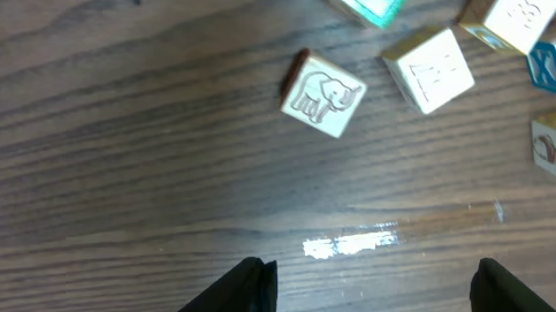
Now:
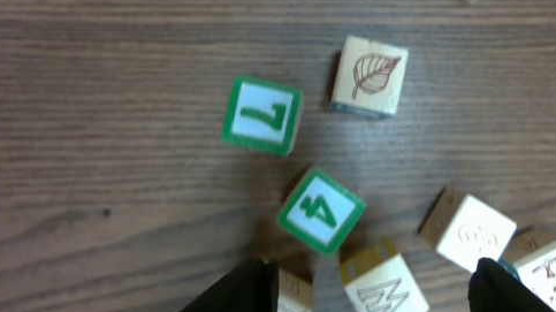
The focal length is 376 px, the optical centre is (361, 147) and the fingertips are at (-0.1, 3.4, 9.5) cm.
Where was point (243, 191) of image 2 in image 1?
out of view
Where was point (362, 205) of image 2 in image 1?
out of view
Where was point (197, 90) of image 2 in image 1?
out of view
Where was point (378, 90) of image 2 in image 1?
out of view
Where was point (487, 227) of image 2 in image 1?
[533, 0]
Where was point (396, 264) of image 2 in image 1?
[447, 36]
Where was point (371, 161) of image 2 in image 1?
out of view
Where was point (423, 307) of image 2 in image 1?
[470, 81]
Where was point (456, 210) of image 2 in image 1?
out of view
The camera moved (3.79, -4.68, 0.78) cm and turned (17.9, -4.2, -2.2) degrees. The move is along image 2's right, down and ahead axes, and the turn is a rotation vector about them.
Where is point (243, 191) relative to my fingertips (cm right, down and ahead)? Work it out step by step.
Same point in image 1: out of view, so can't triangulate
Depth ≈ 19.1 cm
Right of the camera = (x − centre x) × depth ÷ focal length = (243 − 361) × 19.1 ÷ 376 = -6.0 cm
Down from the camera = (y − centre y) × depth ÷ focal length = (191 − 147) × 19.1 ÷ 376 = 2.2 cm
From the fingertips = (right, down, depth) − fingertips = (-6.0, 2.2, 19.1) − (-0.1, 3.4, 9.5) = (-5.9, -1.2, 9.6) cm
Between the fingers? no
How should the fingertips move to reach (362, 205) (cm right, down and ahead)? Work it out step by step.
Same point in image 1: out of view, so can't triangulate
Depth ≈ 16.7 cm
Right of the camera = (x − centre x) × depth ÷ focal length = (362 − 361) × 16.7 ÷ 376 = 0.0 cm
Down from the camera = (y − centre y) × depth ÷ focal length = (205 − 147) × 16.7 ÷ 376 = 2.6 cm
From the fingertips = (right, down, depth) − fingertips = (0.0, 2.6, 16.7) − (-0.1, 3.4, 9.5) = (0.1, -0.8, 7.2) cm
Between the fingers? no
